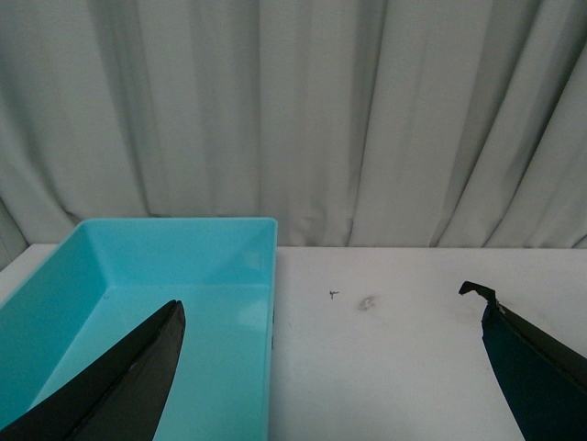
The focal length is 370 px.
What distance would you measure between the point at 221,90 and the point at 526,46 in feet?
1.14

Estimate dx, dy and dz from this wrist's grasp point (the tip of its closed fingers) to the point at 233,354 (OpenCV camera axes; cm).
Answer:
(-7.5, 11.9, 29.9)

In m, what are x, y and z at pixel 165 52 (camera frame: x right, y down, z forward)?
(-0.143, -0.194, 0.408)

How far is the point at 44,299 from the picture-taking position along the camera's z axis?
0.38 m

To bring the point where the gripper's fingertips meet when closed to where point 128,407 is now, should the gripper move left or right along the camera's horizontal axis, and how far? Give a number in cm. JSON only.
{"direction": "left", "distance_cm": 4.2}

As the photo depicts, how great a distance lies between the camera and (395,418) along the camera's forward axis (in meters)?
0.34

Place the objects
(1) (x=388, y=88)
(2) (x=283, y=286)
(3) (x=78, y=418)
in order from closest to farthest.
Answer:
(3) (x=78, y=418) < (1) (x=388, y=88) < (2) (x=283, y=286)

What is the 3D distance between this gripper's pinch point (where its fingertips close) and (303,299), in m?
0.39

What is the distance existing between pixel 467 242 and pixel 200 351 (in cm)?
43.8

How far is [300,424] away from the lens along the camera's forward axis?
1.106 feet

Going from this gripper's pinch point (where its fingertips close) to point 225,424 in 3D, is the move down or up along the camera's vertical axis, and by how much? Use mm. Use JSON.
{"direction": "down", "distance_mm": 160}

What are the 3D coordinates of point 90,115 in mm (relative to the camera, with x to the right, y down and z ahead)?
(-248, -135, 443)

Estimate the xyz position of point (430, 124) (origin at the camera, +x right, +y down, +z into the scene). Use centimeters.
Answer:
(17.0, -12.5, 45.1)

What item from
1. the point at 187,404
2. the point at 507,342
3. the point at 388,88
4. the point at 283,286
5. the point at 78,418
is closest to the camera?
the point at 78,418

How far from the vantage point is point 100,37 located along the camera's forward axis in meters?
0.40

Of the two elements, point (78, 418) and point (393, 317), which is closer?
point (78, 418)

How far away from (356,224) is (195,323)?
270mm

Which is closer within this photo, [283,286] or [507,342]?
[507,342]

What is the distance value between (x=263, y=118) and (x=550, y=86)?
0.35 metres

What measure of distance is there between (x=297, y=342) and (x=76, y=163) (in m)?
0.38

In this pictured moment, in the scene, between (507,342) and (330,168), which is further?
(330,168)

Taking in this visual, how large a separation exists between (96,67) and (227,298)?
312 mm

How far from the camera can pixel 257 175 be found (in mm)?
508

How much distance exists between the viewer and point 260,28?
38.8 centimetres

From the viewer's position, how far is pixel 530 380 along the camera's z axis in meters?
0.08

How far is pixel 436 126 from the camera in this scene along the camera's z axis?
45.3 centimetres

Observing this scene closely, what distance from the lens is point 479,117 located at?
1.528ft
